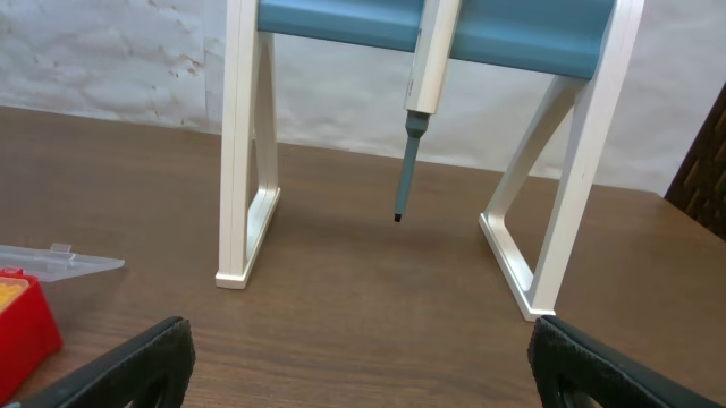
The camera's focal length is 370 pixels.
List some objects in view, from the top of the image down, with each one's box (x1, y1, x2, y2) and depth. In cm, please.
blue and white stand: [217, 0, 643, 320], 27.8 cm
clear plastic lid: [0, 244, 125, 282], 30.7 cm

